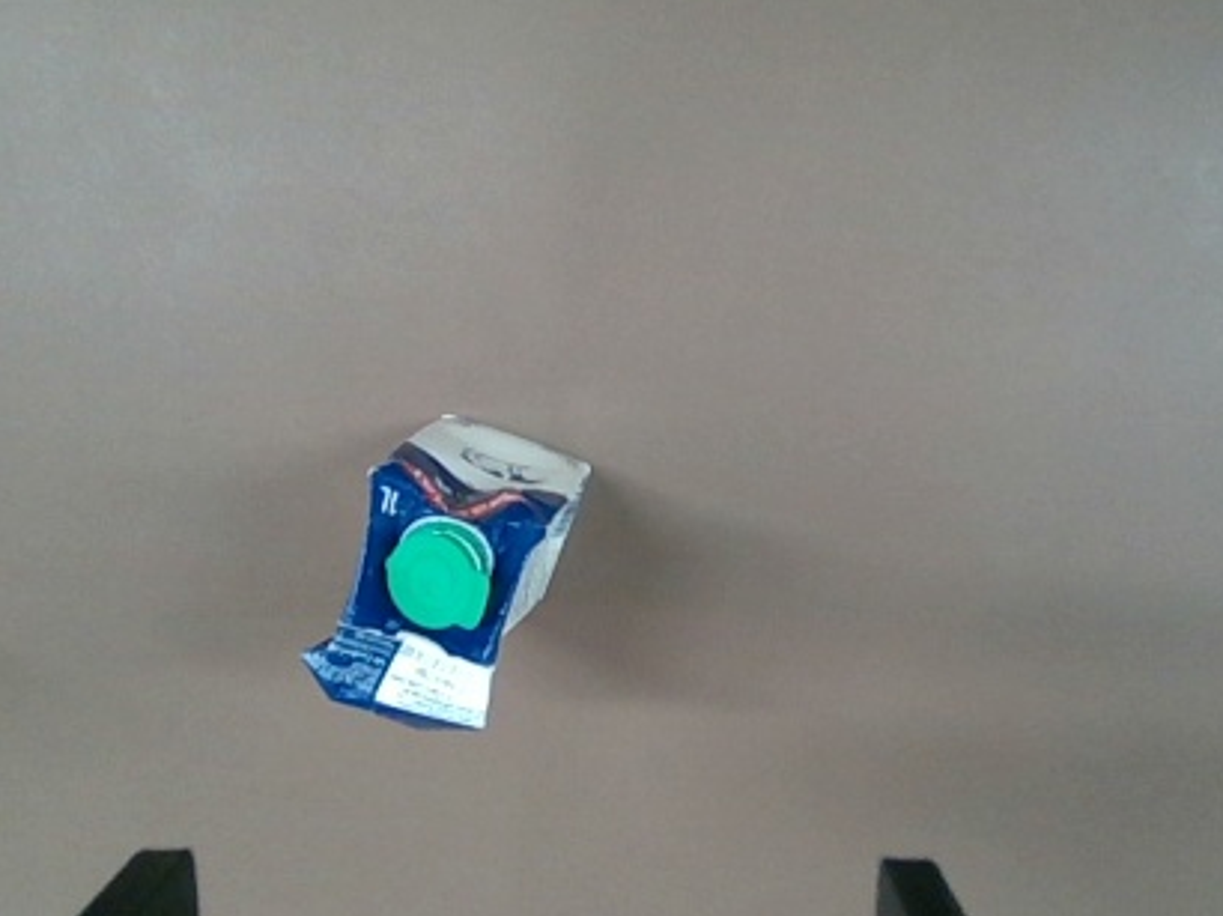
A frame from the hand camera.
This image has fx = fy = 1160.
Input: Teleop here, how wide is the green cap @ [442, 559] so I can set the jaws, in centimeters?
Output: I'd estimate 3.3 cm.
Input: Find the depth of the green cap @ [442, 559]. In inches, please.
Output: 14.1 in or so.
